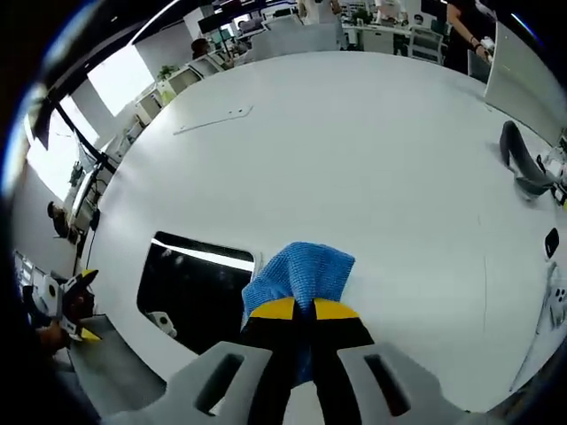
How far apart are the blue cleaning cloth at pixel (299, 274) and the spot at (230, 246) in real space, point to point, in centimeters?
15.9cm or so.
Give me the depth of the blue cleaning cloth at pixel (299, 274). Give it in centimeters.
It's about 10.8cm away.
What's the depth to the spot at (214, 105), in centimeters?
It's about 49.3cm away.
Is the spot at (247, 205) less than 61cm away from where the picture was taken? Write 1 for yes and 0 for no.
1
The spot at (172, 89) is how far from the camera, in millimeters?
Depth: 2414mm.
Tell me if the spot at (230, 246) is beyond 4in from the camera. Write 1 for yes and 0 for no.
1
